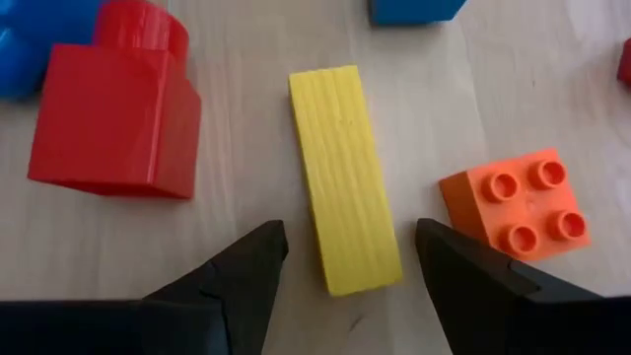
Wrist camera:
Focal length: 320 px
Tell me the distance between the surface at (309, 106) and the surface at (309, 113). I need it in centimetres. 0.2
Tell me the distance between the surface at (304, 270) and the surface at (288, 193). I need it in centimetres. 2.4
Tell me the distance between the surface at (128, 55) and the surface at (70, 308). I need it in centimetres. 6.0
